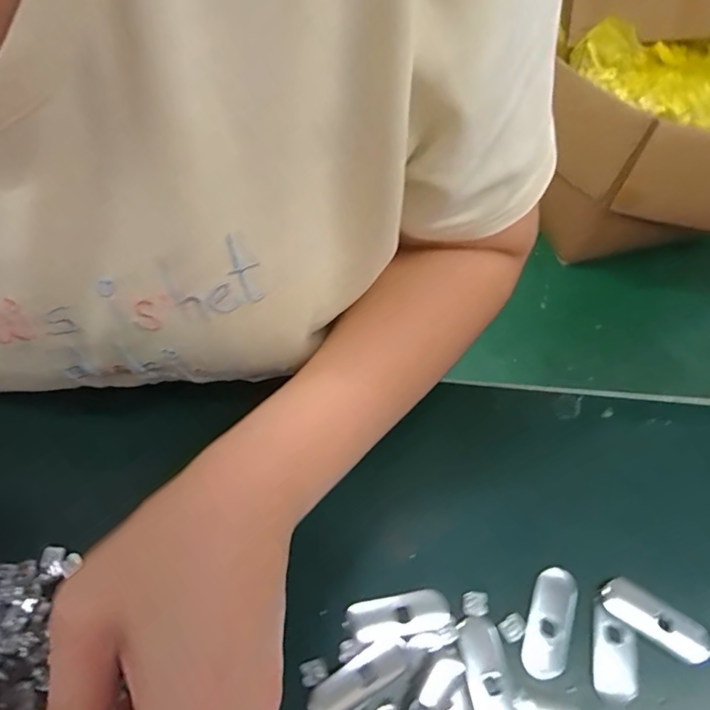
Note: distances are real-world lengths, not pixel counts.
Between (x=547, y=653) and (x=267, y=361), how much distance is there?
19.9 cm

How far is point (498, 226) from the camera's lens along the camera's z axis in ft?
0.798

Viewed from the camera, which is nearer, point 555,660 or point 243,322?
point 243,322

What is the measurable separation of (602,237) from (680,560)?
106.7 cm

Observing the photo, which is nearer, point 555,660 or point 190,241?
point 190,241

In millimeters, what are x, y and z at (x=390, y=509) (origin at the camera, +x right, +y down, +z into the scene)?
(20, 87, 273)

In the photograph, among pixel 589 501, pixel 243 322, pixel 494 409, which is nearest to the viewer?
pixel 243 322

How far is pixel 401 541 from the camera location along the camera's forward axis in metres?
0.264

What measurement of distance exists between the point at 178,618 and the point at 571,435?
24.1cm

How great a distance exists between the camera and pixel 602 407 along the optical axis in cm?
30.7

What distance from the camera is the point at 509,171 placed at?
0.215 metres

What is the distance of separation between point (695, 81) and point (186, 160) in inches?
46.24

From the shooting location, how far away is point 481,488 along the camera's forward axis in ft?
0.924

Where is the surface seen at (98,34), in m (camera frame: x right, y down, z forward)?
(-0.073, -0.091, 0.137)

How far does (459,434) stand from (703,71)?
111.3cm

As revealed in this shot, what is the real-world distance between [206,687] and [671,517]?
0.261m

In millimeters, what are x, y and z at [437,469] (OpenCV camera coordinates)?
(49, 68, 287)

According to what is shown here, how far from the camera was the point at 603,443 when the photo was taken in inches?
11.63

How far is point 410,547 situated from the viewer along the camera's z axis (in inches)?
10.33

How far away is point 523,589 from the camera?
0.829 ft

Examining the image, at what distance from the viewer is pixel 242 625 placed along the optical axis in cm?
15.2

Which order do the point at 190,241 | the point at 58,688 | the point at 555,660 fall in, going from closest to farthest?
the point at 58,688, the point at 190,241, the point at 555,660

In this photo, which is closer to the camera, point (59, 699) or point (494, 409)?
point (59, 699)
